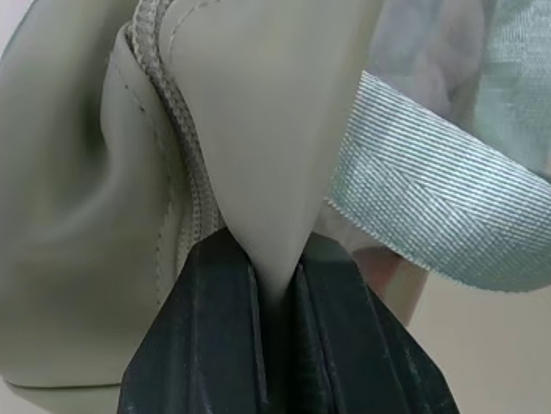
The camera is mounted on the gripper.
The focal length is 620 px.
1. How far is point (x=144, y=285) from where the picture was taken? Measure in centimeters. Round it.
11 cm
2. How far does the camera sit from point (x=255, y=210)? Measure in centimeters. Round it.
8 cm
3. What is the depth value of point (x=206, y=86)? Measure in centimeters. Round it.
8 cm
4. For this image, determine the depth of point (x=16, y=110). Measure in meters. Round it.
0.09 m
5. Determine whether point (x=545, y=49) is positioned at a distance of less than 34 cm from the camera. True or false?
true
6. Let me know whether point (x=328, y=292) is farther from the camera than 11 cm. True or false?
false
